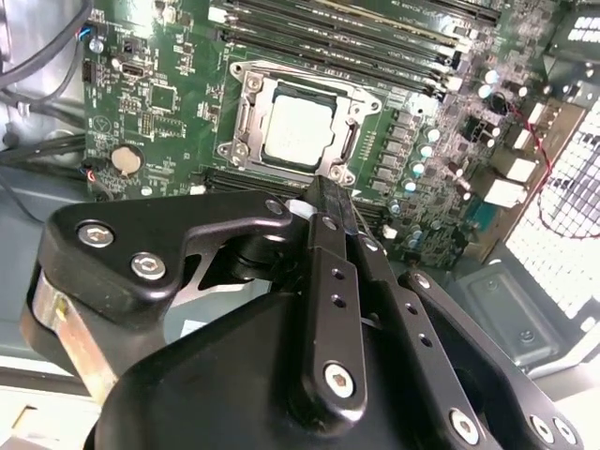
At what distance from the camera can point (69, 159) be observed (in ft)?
0.937

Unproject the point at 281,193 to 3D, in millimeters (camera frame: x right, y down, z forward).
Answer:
(-13, -22, 282)

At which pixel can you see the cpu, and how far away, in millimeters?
[298,131], 251 millimeters

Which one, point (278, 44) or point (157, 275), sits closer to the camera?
point (157, 275)

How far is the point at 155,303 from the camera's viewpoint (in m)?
0.067

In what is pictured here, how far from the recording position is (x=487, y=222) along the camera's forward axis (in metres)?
0.286

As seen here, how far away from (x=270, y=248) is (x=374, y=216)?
0.644 feet

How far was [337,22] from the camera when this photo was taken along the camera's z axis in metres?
0.223

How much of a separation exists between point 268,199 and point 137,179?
19.9 centimetres

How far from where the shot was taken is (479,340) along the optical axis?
100 millimetres

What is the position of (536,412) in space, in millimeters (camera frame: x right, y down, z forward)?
(53, 42, 81)

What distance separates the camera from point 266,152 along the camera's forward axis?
0.259 m

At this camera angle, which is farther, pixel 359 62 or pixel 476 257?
pixel 476 257

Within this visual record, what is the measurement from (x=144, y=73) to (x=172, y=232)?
19.7cm

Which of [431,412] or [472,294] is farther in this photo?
[472,294]

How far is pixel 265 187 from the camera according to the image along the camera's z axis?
0.280 m

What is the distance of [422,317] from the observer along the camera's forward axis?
0.092 meters

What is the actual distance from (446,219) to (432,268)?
49mm
